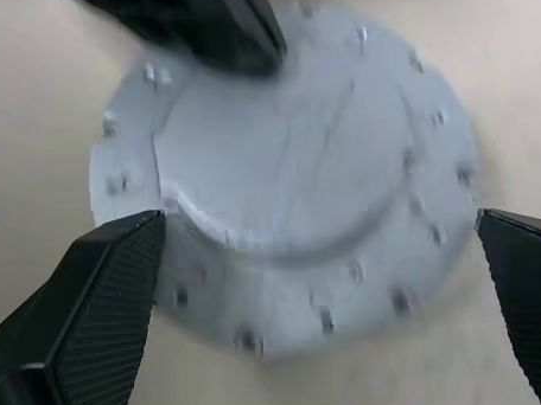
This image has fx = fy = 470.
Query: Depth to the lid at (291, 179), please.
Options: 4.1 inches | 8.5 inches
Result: 4.1 inches
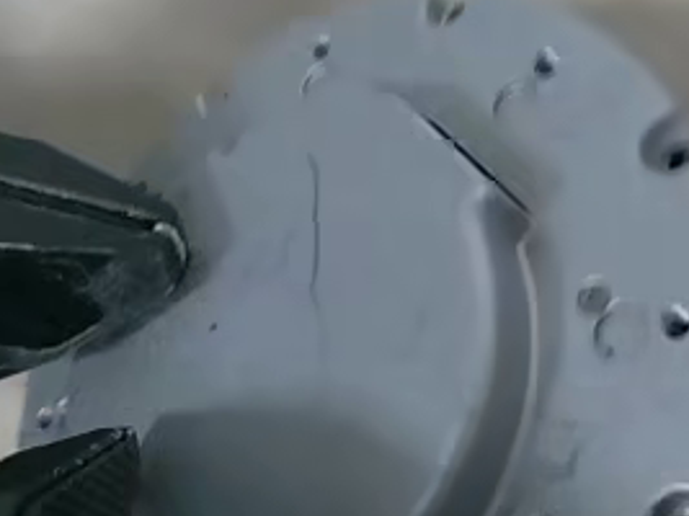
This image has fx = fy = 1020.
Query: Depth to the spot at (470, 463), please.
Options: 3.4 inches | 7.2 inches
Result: 3.4 inches
